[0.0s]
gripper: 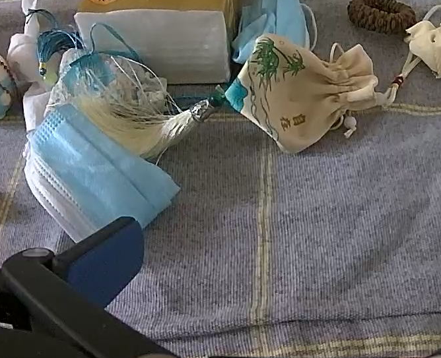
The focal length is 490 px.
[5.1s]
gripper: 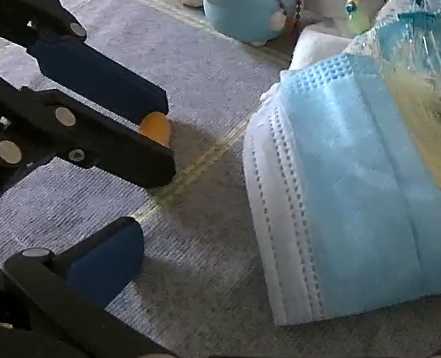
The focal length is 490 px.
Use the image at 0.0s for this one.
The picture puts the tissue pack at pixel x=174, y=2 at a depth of 27.3 centimetres.
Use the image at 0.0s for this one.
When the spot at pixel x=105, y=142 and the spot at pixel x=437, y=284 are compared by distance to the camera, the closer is the spot at pixel x=437, y=284.
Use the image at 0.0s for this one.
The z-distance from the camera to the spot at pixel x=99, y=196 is 23.9 centimetres.
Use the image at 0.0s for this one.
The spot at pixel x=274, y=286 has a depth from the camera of 22.9 centimetres.
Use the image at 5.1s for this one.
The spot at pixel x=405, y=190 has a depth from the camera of 12.6 centimetres.
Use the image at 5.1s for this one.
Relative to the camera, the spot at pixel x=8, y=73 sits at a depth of 23.1 centimetres.
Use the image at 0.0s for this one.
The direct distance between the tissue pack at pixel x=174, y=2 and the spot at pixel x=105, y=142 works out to 9.2 centimetres.
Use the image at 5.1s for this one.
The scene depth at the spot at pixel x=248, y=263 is 15.4 centimetres.
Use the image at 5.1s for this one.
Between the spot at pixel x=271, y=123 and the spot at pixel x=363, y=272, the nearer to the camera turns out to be the spot at pixel x=363, y=272.
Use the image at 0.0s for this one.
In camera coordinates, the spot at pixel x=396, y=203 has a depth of 24.5 centimetres.
